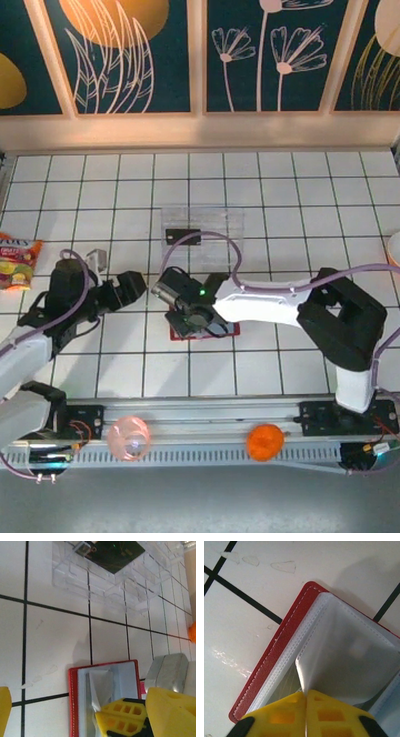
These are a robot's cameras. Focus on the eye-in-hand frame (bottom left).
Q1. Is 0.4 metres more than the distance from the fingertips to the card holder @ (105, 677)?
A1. yes

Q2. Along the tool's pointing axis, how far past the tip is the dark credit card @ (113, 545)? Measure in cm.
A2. 16.4 centimetres

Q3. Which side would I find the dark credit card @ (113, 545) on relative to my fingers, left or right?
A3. right

